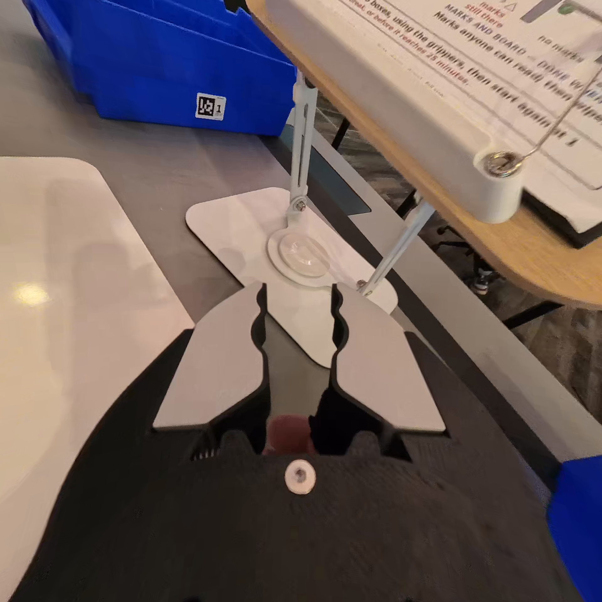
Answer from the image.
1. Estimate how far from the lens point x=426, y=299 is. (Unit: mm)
348 mm
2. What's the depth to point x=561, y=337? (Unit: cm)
227.4 cm
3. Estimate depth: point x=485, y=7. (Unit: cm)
13.2 cm
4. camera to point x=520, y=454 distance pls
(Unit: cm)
25.7 cm
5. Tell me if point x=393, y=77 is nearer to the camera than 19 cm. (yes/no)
yes
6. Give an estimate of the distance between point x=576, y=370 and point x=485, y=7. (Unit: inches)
115.8 in
